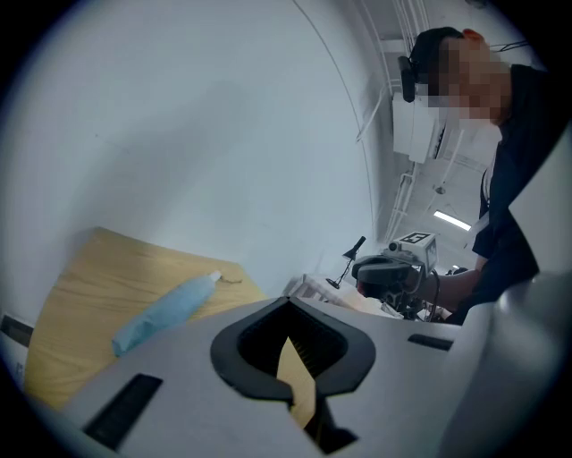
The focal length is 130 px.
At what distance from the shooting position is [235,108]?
1.244 feet

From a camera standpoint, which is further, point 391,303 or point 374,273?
point 391,303

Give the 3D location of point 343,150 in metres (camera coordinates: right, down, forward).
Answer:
(0.467, -0.641, 0.957)

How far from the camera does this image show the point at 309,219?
3.197 ft

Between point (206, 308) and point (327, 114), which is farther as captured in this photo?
point (327, 114)

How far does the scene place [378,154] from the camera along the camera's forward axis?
1.661 m

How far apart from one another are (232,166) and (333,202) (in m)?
0.915

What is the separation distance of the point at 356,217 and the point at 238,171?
178.0 centimetres

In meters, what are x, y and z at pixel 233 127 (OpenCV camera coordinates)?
(-0.192, -0.377, 0.410)

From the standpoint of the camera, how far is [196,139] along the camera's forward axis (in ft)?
1.137

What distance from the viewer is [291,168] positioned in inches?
26.62

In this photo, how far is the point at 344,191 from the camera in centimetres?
122.3

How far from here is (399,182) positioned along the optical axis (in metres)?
2.085

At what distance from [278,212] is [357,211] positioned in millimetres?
1440

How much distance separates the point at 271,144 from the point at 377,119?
1.822m

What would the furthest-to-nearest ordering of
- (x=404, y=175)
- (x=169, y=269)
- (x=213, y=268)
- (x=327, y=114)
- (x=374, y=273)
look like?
(x=404, y=175) → (x=327, y=114) → (x=213, y=268) → (x=169, y=269) → (x=374, y=273)

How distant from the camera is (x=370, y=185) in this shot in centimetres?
181.7

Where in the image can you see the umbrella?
(165,313)
